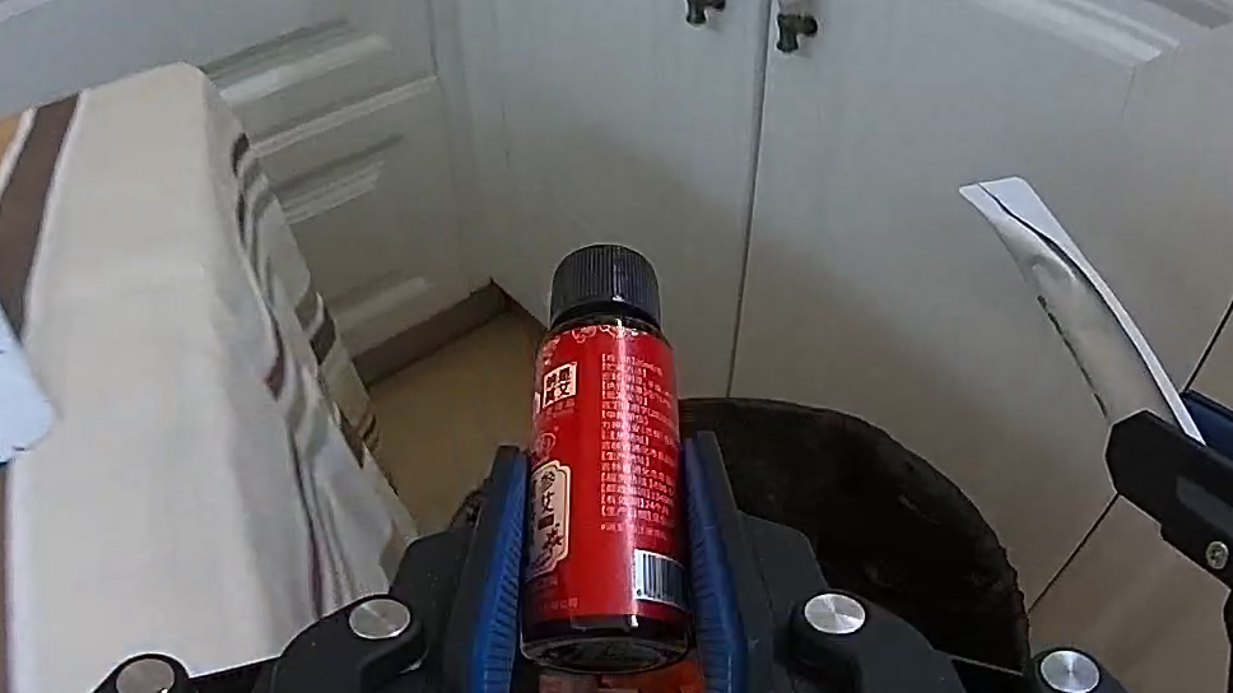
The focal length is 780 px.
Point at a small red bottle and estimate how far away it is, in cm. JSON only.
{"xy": [603, 572], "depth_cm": 9.8}
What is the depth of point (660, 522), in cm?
10.4
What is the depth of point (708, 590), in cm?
8.7
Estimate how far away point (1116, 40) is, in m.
0.318
